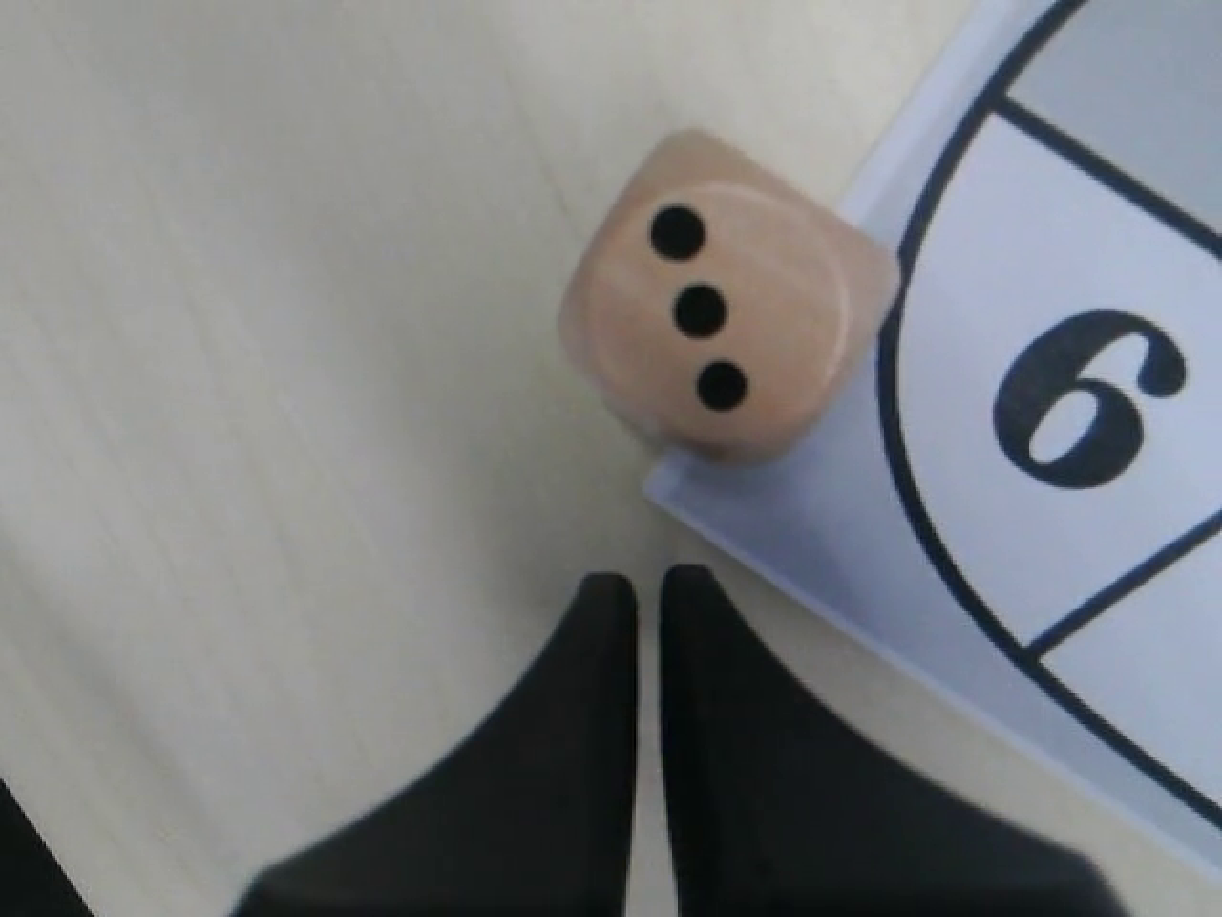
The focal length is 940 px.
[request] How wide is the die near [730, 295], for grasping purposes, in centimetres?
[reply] 3.0 cm
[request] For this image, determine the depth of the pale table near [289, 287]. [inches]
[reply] 5.2 in
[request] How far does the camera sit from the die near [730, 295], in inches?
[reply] 3.8 in
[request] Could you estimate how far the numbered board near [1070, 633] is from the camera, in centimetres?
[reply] 12.7 cm
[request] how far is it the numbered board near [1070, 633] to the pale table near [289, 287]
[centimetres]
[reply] 11.7 cm
